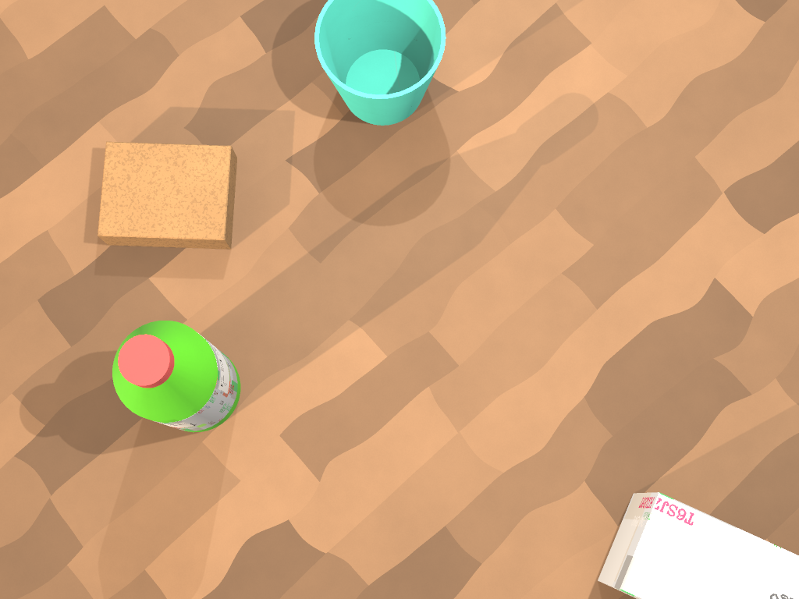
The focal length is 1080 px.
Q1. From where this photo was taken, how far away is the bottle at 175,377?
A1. 64.2 cm

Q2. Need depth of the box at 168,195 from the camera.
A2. 77.6 cm

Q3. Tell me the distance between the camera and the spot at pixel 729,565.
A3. 67.5 cm

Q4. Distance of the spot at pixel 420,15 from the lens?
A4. 76.1 cm

